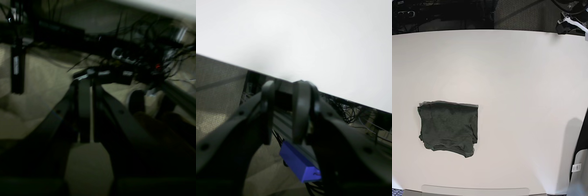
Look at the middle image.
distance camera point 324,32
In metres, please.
0.182
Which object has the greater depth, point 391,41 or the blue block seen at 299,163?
blue block seen at 299,163
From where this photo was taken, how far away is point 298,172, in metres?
0.332
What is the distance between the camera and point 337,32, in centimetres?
19.1
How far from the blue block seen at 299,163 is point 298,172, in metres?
0.019
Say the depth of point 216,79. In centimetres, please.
80.9
